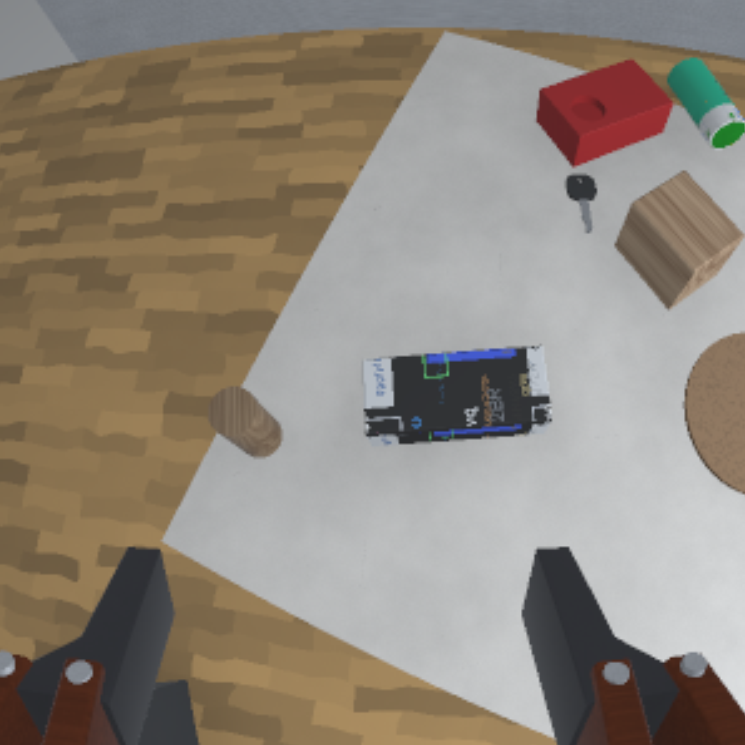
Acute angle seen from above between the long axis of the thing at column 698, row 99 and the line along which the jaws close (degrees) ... 75°
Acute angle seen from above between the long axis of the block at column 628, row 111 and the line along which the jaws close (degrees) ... 24°
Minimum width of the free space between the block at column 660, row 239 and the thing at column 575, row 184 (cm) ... 1.7 cm
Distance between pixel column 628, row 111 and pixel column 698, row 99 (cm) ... 6.3 cm
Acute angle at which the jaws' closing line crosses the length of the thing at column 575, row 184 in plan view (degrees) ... 88°
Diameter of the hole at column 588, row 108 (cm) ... 2.3 cm
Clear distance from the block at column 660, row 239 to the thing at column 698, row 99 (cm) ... 7.0 cm
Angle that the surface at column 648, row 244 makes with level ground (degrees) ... 89°
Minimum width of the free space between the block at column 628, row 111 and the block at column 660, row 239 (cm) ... 5.7 cm
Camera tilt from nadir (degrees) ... 20°
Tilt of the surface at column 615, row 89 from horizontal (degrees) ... 0°
